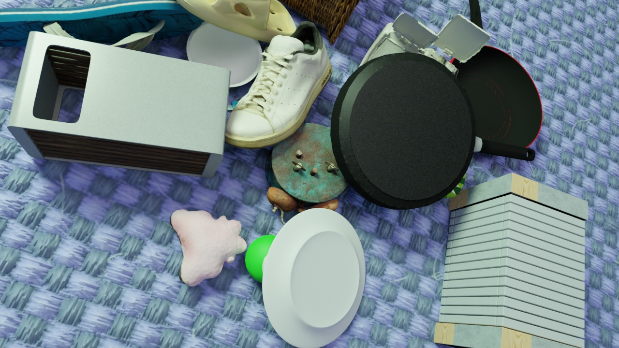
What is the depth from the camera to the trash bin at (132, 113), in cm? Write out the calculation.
Edge pixels: (15, 89), (225, 130)
True span across the view ≈ 27.2 cm
Apparent span = √((225 - 15)² + (130 - 89)²) = 214 px
Focal length ≈ 440 px
Distance from the camera = focal length · true span / apparent span = 440 · 27.2 / 214 = 55.9 cm
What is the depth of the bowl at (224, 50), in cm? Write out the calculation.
Edge pixels: (186, 44), (259, 69)
True span across the view ≈ 11.6 cm
Apparent span = √((259 - 186)² + (69 - 44)²) = 77 px
Distance from the camera = focal length · true span / apparent span = 440 · 11.6 / 77 = 66.3 cm
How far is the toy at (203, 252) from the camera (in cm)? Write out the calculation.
Edge pixels: (180, 245), (247, 245)
True span across the view ≈ 8.7 cm
Apparent span = 247 - 180 = 67 px
Distance from the camera = focal length · true span / apparent span = 440 · 8.7 / 67 = 57.1 cm
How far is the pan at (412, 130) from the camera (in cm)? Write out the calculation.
Edge pixels: (403, 52), (403, 209)
True span across the view ≈ 23.0 cm
Apparent span = 209 - 52 = 157 px
Distance from the camera = focal length · true span / apparent span = 440 · 23.0 / 157 = 64.5 cm
